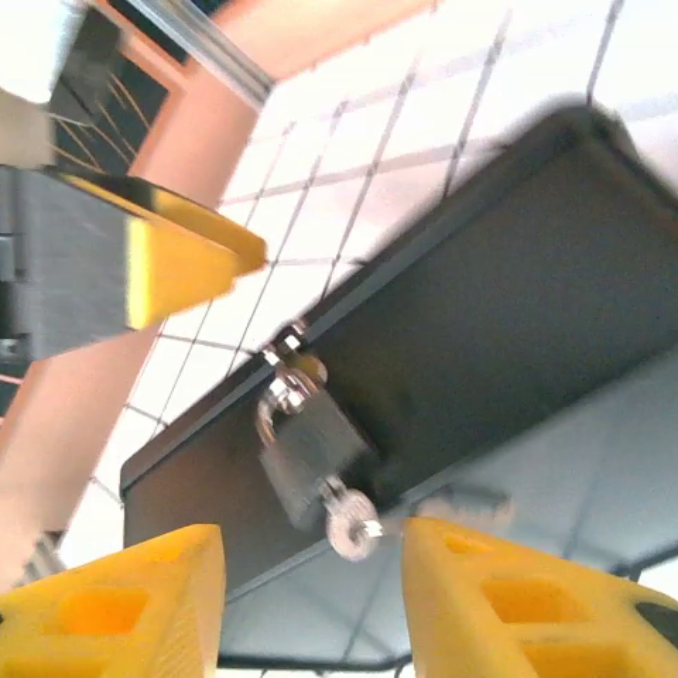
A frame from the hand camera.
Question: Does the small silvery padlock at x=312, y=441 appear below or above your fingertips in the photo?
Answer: The small silvery padlock at x=312, y=441 appears above the fingertips in the photo.

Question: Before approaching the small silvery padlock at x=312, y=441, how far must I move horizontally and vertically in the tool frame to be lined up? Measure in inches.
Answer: The gripper should go 0.1 inches to the right and 1.0 inches down.

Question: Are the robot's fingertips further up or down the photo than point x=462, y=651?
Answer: In the photo, the robot's fingertips appear further up.

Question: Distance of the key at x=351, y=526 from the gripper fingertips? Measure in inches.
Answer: I estimate 2.2 inches.

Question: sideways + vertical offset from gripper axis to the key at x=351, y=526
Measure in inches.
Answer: In the end effector's frame, pointing the fingers straight at the key at x=351, y=526 calls for a shift of 0.5 inches to the right and 1.4 inches down.

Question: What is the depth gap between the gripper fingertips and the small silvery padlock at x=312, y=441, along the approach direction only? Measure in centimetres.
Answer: Still 6.5 centimetres.

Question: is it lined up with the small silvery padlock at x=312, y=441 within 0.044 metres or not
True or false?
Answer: true

